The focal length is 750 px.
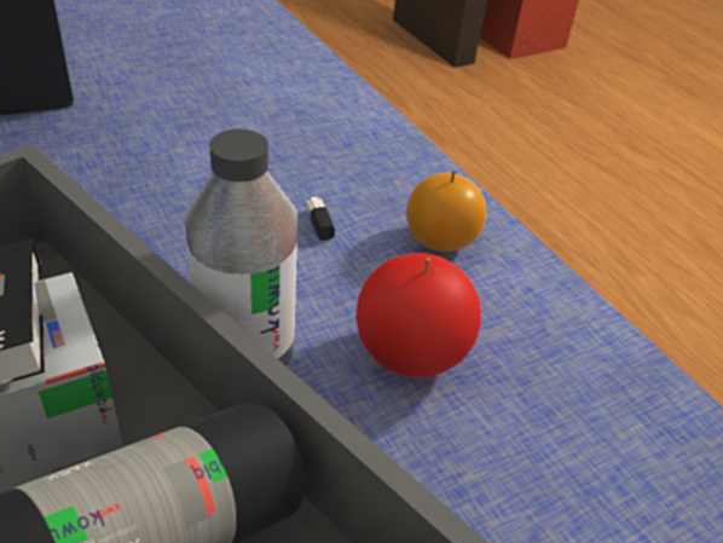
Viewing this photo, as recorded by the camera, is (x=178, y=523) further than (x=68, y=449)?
No

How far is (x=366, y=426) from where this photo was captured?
446mm

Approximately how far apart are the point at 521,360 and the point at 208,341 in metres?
0.21

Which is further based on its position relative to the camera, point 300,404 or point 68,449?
point 68,449

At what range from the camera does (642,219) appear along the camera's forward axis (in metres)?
1.73

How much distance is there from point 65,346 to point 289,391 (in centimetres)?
11.4

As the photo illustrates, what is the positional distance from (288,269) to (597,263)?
1300mm

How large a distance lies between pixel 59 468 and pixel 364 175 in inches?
13.65

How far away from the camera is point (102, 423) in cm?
39.2

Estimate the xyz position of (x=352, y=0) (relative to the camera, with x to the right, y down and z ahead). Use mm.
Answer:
(-31, -926, 2554)

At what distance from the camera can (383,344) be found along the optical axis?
0.44m

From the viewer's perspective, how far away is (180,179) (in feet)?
2.02

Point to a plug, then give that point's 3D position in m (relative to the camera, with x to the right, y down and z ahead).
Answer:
[320, 219], at (-0.031, -0.039, 0.568)

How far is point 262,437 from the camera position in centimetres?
34.6

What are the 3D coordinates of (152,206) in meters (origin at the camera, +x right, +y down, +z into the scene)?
(-0.164, -0.051, 0.587)

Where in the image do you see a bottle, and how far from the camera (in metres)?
[246, 241], 0.390 metres

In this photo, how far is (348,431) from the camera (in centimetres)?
35.1

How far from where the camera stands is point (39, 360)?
0.34 m
